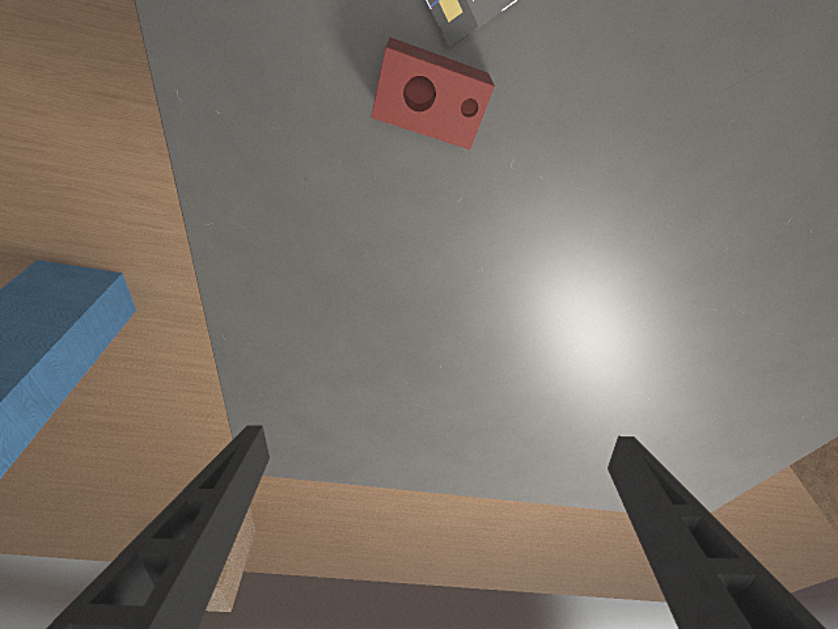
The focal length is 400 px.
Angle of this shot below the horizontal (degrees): 48
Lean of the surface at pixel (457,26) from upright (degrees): 90
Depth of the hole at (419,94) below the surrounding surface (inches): 0.8
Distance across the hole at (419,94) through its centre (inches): 0.9
